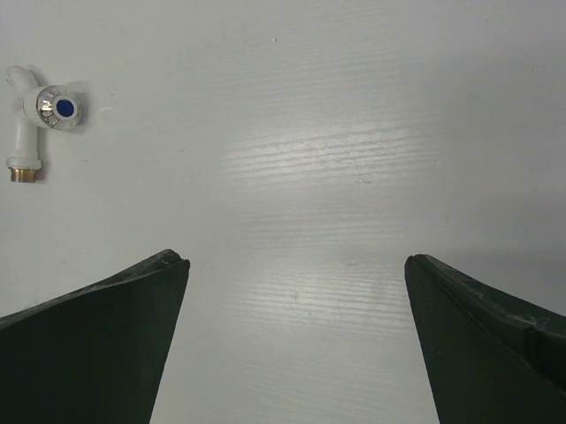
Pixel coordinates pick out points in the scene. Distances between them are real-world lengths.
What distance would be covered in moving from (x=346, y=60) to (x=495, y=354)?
0.231 metres

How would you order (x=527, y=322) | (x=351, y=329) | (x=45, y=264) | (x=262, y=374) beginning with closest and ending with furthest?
(x=527, y=322) → (x=351, y=329) → (x=262, y=374) → (x=45, y=264)

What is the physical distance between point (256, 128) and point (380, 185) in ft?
0.344

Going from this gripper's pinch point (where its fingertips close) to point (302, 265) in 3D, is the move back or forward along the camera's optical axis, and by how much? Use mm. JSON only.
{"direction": "forward", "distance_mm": 138}

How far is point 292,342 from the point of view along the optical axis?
0.966ft

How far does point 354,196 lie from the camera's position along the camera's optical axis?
0.269 meters

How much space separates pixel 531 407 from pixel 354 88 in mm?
232

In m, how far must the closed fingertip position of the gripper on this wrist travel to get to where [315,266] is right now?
0.137

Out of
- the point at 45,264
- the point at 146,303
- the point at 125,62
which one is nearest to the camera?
the point at 146,303

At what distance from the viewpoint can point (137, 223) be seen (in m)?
0.344

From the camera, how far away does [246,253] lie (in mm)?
304

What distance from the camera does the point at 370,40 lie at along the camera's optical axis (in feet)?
0.848

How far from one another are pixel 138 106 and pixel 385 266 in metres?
0.246

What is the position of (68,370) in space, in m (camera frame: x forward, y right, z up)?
(0.077, -0.042, -0.031)

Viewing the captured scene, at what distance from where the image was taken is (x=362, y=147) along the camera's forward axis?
0.265m

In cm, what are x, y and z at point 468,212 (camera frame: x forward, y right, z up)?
(24.2, 12.1, 0.0)

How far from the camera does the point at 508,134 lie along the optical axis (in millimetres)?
230

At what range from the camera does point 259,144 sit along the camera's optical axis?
294mm

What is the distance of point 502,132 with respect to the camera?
23.1 centimetres

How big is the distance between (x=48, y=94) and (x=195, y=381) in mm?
275

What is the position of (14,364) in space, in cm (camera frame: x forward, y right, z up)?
(6.2, -4.3, -2.4)

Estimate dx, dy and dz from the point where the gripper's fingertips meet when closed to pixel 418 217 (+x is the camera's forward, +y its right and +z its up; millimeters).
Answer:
(104, 87, 14)

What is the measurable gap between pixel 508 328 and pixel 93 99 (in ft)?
1.234

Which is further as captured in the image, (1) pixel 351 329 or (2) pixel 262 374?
(2) pixel 262 374

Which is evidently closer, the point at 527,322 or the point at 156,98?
the point at 527,322

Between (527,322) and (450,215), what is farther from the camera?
(450,215)

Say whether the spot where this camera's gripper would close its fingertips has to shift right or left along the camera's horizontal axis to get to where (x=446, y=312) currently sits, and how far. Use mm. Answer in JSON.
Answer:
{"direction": "right", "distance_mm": 42}
